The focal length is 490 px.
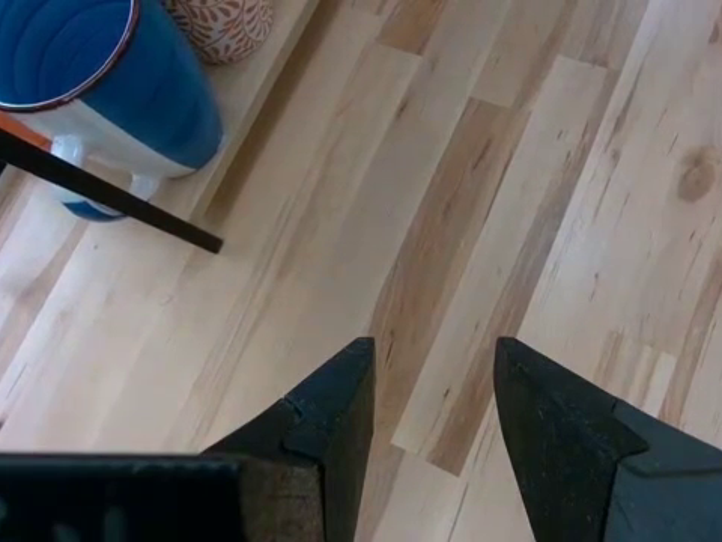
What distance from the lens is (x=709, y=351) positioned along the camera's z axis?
260mm

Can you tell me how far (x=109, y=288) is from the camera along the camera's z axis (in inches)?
14.07

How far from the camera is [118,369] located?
0.341 meters

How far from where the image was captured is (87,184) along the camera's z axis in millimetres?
227

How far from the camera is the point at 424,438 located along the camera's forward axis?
28.4 cm

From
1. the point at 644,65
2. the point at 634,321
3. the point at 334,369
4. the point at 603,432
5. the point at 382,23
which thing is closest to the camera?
the point at 603,432

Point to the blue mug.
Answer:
(78, 76)

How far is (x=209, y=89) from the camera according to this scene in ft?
0.938

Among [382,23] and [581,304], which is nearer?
[581,304]

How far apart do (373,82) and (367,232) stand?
113 mm

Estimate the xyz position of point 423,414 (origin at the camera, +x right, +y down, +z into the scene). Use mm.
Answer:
(38, 86, 288)

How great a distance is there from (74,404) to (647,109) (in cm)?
42.8

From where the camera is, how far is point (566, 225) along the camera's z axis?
295 mm

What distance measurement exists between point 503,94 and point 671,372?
0.674 feet

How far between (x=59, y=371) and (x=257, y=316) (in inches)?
5.82

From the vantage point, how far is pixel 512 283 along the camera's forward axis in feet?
0.966

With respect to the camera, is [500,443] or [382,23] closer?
[500,443]

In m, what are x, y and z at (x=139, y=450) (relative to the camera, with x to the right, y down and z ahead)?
(-0.143, 0.116, 0.323)
